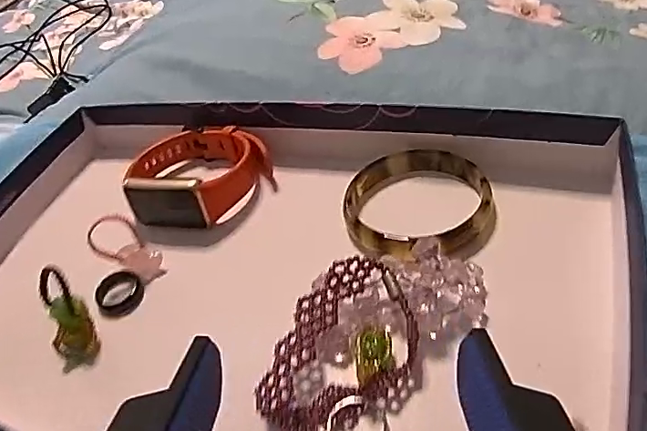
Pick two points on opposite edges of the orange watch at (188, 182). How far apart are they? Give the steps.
Physical span ≈ 6.9 cm
Opposite edges: (131, 205), (267, 151)
Span in pixels = √((267 − 131)² + (205 − 151)²) = 146 px
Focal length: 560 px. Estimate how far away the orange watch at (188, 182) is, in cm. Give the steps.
Distance = focal length × physical span ÷ span in pixels = 560 × 6.9 ÷ 146 = 26.5 cm
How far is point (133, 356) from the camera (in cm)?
20.2
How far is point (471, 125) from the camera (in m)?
0.236
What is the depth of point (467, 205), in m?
0.231
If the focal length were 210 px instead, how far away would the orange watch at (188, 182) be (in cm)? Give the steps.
Distance = focal length × physical span ÷ span in pixels = 210 × 6.9 ÷ 146 = 9.9 cm
